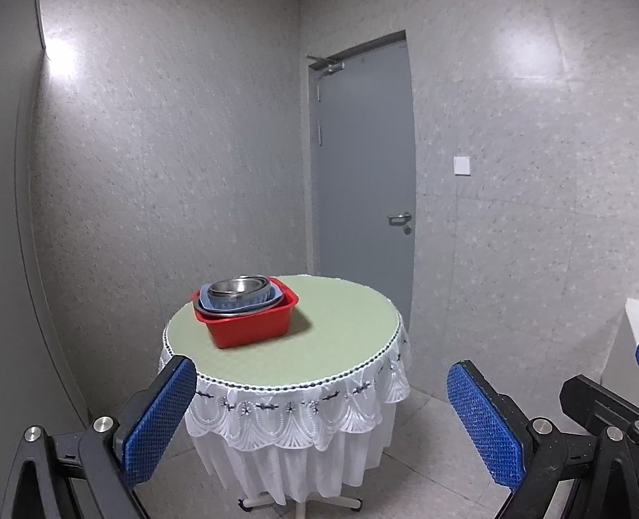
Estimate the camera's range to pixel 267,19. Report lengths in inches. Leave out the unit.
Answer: 65.5
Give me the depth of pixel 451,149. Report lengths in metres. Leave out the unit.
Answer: 1.322
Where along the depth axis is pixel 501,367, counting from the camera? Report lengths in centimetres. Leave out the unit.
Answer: 127.5
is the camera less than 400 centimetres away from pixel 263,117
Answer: Yes
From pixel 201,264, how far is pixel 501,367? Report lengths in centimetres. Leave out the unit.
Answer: 180.0
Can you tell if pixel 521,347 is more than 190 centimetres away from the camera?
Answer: No
